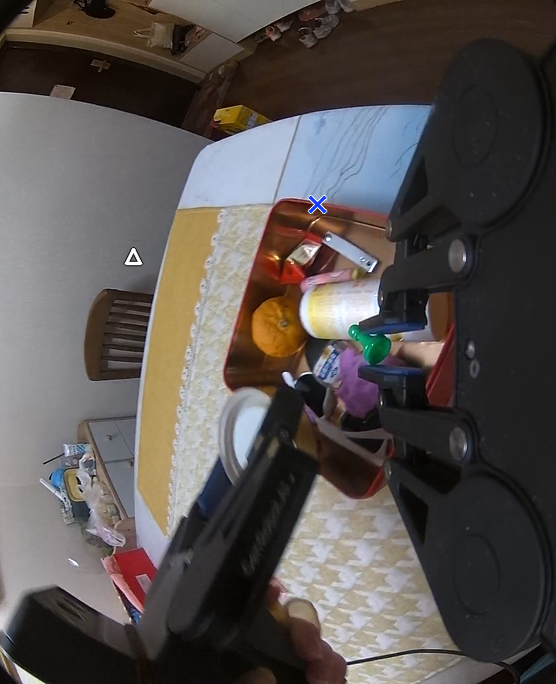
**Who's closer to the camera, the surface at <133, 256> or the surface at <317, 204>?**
The surface at <317, 204>

